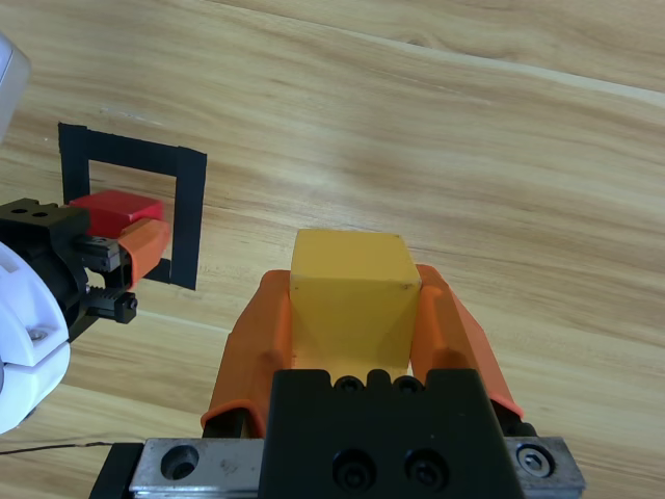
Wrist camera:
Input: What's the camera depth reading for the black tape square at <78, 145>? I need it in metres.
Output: 0.272 meters
